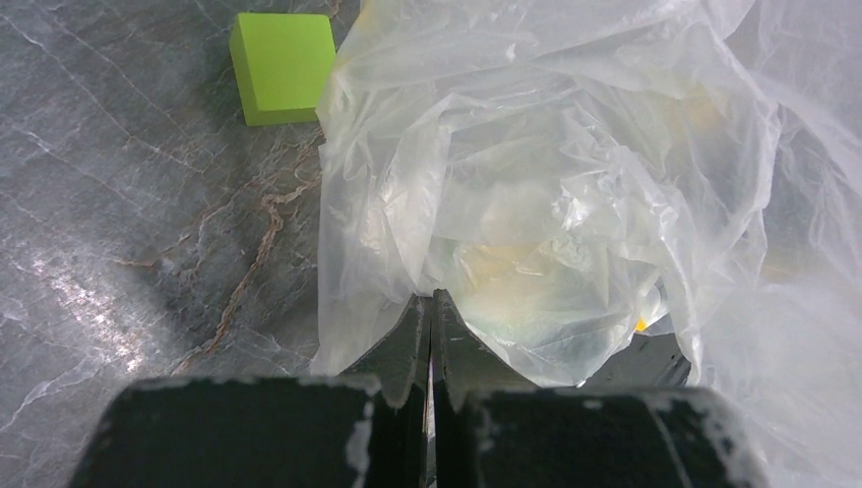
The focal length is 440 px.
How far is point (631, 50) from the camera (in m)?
0.182
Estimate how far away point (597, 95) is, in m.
0.180
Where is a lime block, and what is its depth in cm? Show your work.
Location: (282, 67)
Opposite edges: (234, 69), (328, 69)
Size in pixels = 328 - 234 = 94 px
Physical size ≈ 2.7 cm
Distance = focal length × physical size / size in pixels = 440 × 2.7 / 94 = 12.6 cm
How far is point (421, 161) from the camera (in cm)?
15.0
